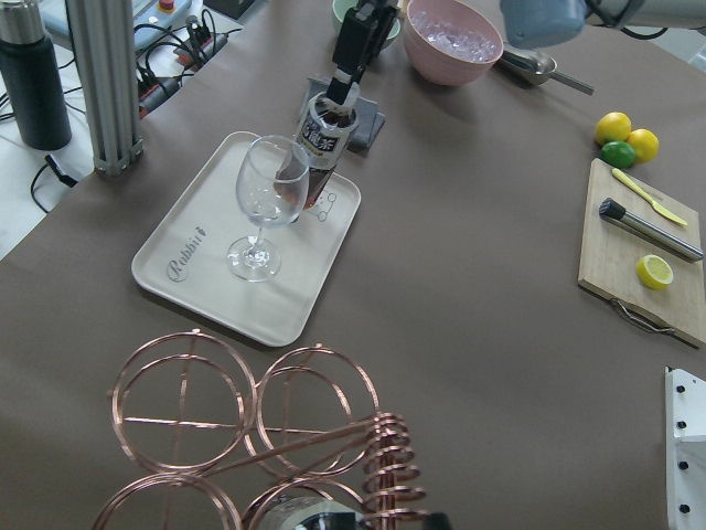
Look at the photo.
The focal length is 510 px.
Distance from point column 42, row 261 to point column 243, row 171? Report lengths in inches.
It comes to 10.8 inches.
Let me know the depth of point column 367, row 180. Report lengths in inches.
The depth is 32.4 inches.
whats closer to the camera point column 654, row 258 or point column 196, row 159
Point column 196, row 159 is nearer the lens.
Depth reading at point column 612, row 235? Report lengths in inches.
It's roughly 36.0 inches from the lens.
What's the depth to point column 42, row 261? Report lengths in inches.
About 23.4 inches from the camera.
